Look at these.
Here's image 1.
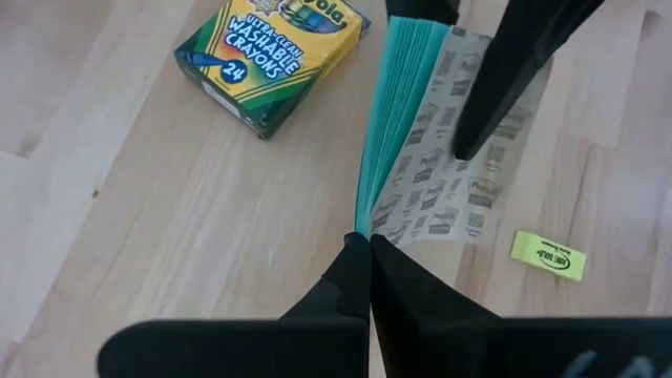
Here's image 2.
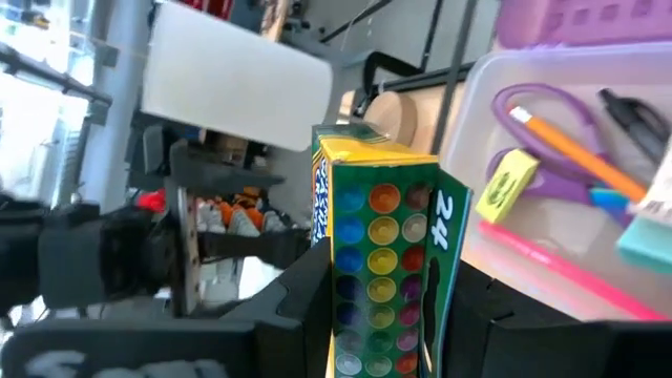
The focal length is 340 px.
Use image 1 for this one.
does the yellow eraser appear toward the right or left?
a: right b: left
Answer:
a
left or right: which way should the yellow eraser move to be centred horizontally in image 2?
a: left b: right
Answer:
a
